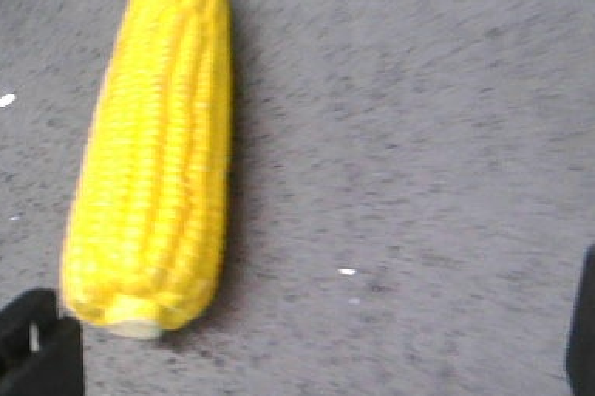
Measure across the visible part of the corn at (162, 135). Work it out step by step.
True size ~ 4.8 cm
Opposite edges: (93, 122), (228, 149)
Size in pixels = sqrt((228 - 93)**2 + (149 - 122)**2) = 138 px
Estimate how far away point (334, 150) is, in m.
0.306
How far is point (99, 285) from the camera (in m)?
0.231
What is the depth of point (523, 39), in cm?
33.8
